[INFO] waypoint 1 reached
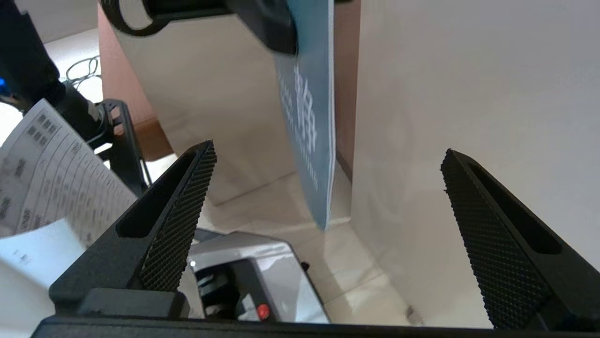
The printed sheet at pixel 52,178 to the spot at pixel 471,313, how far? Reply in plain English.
A string stretched from the printed sheet at pixel 52,178 to the spot at pixel 471,313 would measure 0.628 m.
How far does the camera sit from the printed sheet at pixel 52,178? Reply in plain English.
Seen from the camera, the printed sheet at pixel 52,178 lies at a depth of 0.261 m.
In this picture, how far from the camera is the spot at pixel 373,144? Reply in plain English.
Measured from the camera, the spot at pixel 373,144 is 0.581 m away.
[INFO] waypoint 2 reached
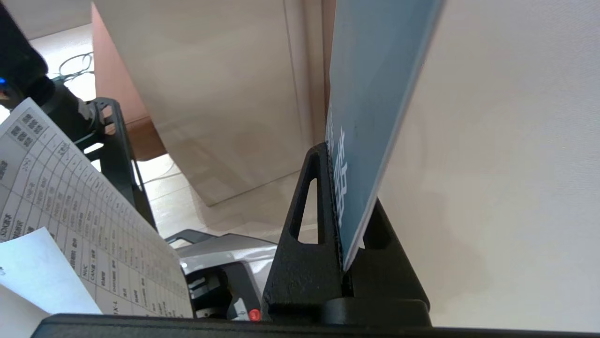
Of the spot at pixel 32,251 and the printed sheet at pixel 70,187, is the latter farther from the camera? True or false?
true
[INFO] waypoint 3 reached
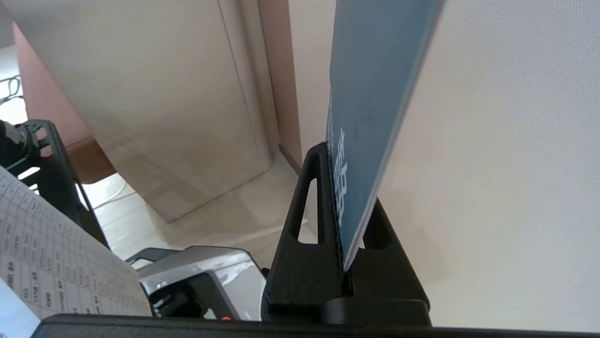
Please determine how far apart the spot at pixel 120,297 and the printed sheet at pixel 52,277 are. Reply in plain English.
A string stretched from the spot at pixel 120,297 to the printed sheet at pixel 52,277 would measure 0.105 m.
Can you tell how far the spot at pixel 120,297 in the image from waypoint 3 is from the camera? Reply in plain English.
The spot at pixel 120,297 in the image from waypoint 3 is at a depth of 0.372 m.
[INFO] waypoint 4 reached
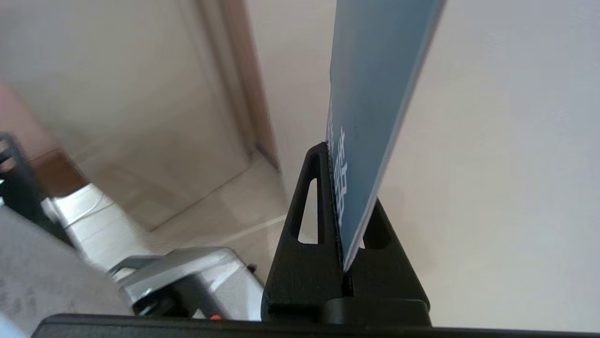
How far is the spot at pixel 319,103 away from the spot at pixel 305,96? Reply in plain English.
A string stretched from the spot at pixel 319,103 to the spot at pixel 305,96 would measure 0.032 m.
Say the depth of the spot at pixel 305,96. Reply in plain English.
The camera is separated from the spot at pixel 305,96 by 0.462 m.
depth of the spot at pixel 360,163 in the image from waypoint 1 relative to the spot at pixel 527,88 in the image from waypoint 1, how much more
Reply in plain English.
The front-to-back separation from the spot at pixel 527,88 in the image from waypoint 1 back to the spot at pixel 360,163 in the image from waypoint 1 is 0.440 m.
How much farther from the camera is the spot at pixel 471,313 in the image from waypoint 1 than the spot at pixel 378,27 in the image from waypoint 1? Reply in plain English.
The spot at pixel 471,313 in the image from waypoint 1 sits deeper in the scene than the spot at pixel 378,27 in the image from waypoint 1, by 0.127 m.
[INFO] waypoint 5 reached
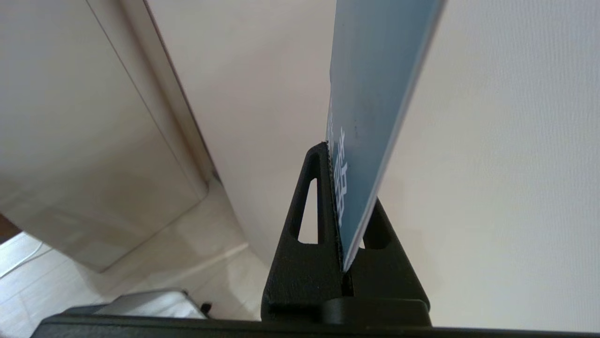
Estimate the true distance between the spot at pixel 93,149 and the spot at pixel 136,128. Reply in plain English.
A straight line from the spot at pixel 93,149 to the spot at pixel 136,128 would be 0.112 m long.
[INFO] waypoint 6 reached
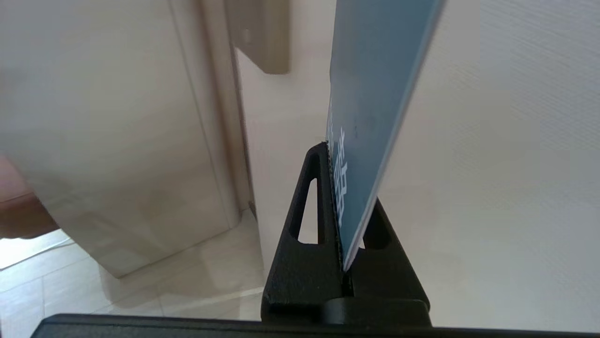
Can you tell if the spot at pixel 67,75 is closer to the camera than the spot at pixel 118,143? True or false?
true
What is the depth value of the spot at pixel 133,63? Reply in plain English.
The camera is separated from the spot at pixel 133,63 by 0.589 m.
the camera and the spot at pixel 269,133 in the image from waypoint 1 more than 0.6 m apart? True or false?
true
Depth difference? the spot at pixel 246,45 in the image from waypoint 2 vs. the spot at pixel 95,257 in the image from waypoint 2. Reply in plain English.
With the spot at pixel 95,257 in the image from waypoint 2 set to zero depth, the spot at pixel 246,45 in the image from waypoint 2 sits at 0.435 m.
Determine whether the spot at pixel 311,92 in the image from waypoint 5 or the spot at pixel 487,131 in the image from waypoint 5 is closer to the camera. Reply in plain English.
When the spot at pixel 311,92 in the image from waypoint 5 and the spot at pixel 487,131 in the image from waypoint 5 are compared by distance to the camera, the closer is the spot at pixel 487,131 in the image from waypoint 5.
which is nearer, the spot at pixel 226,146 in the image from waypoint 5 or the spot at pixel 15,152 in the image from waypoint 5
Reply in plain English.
When the spot at pixel 226,146 in the image from waypoint 5 and the spot at pixel 15,152 in the image from waypoint 5 are compared by distance to the camera, the closer is the spot at pixel 226,146 in the image from waypoint 5.
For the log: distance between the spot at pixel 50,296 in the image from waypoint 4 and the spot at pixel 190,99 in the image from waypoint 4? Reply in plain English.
The distance from the spot at pixel 50,296 in the image from waypoint 4 to the spot at pixel 190,99 in the image from waypoint 4 is 0.622 m.
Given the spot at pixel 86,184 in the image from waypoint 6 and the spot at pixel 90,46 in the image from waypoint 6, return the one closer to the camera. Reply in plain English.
Out of the spot at pixel 86,184 in the image from waypoint 6 and the spot at pixel 90,46 in the image from waypoint 6, closest to the camera is the spot at pixel 90,46 in the image from waypoint 6.
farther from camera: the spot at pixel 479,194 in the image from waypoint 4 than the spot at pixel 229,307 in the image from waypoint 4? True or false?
false
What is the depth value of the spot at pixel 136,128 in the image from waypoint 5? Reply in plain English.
The camera is separated from the spot at pixel 136,128 in the image from waypoint 5 by 0.802 m.
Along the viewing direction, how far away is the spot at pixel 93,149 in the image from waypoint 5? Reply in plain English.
Measured from the camera, the spot at pixel 93,149 in the image from waypoint 5 is 0.748 m away.
